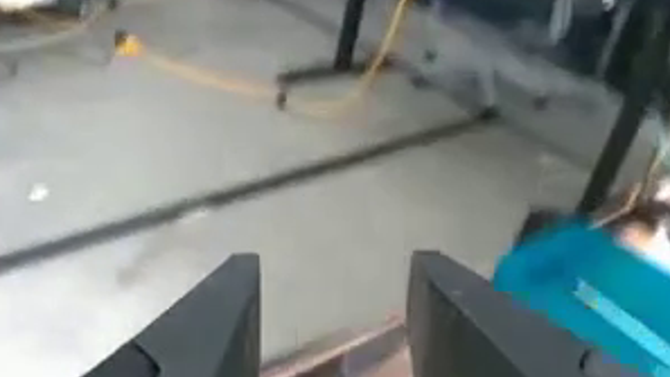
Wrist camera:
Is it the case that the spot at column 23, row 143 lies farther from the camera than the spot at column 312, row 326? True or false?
true

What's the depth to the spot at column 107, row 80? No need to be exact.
300 centimeters

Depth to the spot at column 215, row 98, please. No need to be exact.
309 centimeters

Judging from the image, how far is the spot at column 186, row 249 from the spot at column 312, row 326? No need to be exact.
46 centimeters

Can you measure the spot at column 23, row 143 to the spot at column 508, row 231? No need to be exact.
174 centimeters

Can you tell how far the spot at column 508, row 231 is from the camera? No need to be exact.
267 centimeters

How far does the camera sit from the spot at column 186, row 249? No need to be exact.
219 centimeters

